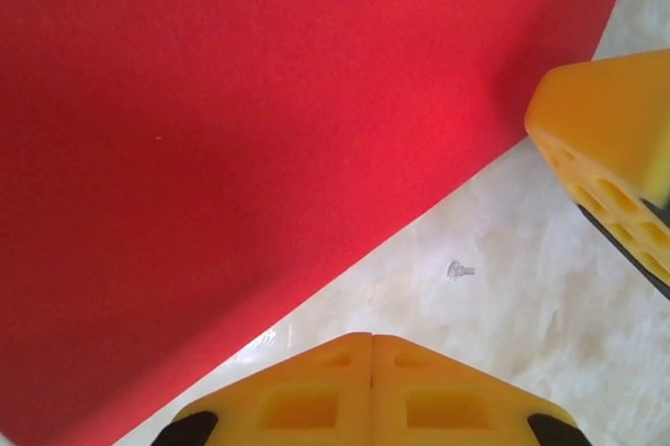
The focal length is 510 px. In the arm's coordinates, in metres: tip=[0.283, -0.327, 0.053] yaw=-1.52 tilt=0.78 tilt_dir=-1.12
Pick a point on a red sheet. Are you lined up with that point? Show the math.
Red sheet: at (237, 76)
Where the gripper would land if lowered straight down: (264, 296)
Gap right in the image ~ -0.005 m
Gap up in the image ~ 0.052 m
Image right, in the arm's axes = (cos(yaw), sin(yaw)) = (cos(-1.52), sin(-1.52)) = (0.051, -0.999)
Image up, in the arm's axes = (-sin(yaw), cos(yaw)) = (0.999, 0.051)
Move = gap right * image right + gap up * image up = -0.005 * (0.051, -0.999) + 0.052 * (0.999, 0.051) = (0.052, 0.008) m
New position = tip + move = (0.283, -0.327) + (0.052, 0.008) = (0.335, -0.319) m
Length of the move = sqrt(0.052**2 + 0.008**2) = 0.053 m
Lined up (within 0.02 m)? 0.053 >= 0.02, so no
